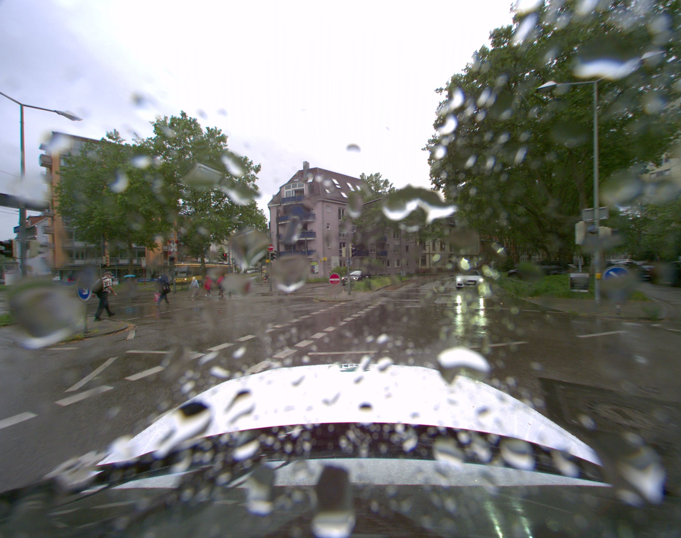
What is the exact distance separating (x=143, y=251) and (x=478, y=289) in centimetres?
5133

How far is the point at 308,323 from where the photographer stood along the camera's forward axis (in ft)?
41.8

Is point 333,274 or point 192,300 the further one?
point 192,300

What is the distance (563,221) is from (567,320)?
429 inches

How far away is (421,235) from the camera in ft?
146

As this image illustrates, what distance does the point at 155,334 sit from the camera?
6402mm

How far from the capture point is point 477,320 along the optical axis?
7.54 meters

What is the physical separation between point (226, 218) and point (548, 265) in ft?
68.8

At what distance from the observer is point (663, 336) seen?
700cm

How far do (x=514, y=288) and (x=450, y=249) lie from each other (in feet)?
171

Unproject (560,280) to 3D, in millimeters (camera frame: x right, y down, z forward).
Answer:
(12708, 765, 15032)

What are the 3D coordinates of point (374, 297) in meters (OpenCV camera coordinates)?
(1.48, 1.51, 12.97)

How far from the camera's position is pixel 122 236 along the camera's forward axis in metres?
32.5

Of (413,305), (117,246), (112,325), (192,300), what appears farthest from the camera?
(117,246)

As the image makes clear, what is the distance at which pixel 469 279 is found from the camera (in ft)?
58.6

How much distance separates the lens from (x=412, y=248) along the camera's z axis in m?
52.7

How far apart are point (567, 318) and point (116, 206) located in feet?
86.9

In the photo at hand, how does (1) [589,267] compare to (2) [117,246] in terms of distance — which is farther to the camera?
(2) [117,246]

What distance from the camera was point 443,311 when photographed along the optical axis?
8980 millimetres

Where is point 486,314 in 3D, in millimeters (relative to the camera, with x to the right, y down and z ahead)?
(4600, 1518, 8264)

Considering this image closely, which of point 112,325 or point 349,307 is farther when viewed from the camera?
point 349,307

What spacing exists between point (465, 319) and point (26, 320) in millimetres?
15489

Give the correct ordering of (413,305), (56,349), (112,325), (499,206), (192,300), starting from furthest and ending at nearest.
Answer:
(499,206) > (192,300) > (413,305) > (112,325) > (56,349)
